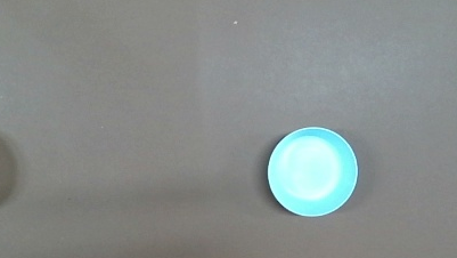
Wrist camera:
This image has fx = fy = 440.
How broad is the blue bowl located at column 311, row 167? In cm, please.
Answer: 12.2 centimetres
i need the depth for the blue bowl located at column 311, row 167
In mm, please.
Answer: 629 millimetres
